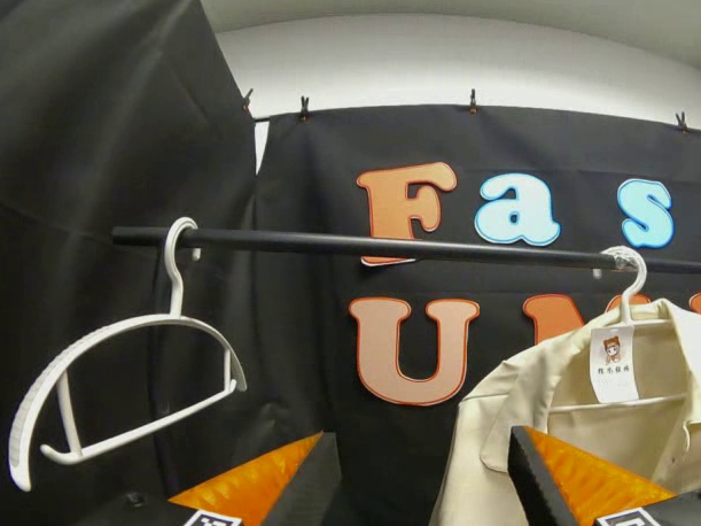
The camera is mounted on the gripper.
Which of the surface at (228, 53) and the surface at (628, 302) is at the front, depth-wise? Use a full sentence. Between the surface at (228, 53) and the surface at (628, 302), the lens is nearest to the surface at (628, 302).
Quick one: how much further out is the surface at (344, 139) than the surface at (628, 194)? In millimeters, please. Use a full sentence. The range offset of the surface at (344, 139) beyond the surface at (628, 194) is 323 millimetres.
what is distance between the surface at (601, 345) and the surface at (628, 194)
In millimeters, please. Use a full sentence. As the crow flies, the surface at (601, 345) to the surface at (628, 194) is 779 millimetres.
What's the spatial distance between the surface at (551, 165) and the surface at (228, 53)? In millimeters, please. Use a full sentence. The surface at (551, 165) and the surface at (228, 53) sit about 1784 millimetres from each other.
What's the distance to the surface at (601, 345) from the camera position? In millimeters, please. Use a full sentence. The surface at (601, 345) appears at a camera distance of 286 millimetres.
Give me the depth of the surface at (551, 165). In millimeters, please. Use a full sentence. The surface at (551, 165) lies at roughly 885 millimetres from the camera.
